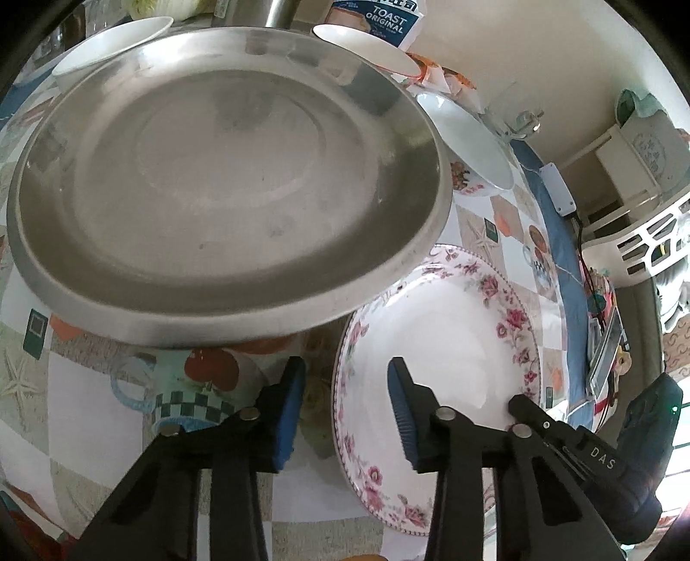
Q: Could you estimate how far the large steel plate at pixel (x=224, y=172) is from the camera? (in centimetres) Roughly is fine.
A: 11 cm.
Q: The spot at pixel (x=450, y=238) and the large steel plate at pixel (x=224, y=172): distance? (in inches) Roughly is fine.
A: 7 in.
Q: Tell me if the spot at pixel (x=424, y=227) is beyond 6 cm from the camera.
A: Yes.
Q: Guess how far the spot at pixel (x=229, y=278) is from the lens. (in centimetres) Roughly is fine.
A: 9 cm.
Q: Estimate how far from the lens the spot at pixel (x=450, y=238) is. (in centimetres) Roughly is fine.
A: 20 cm.
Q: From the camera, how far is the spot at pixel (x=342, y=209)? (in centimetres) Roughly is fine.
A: 13 cm.
